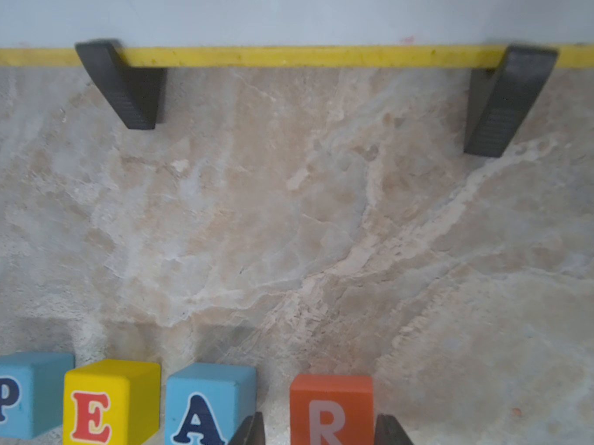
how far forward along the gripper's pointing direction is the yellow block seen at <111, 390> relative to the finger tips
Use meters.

0.019 m

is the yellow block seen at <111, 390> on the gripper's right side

no

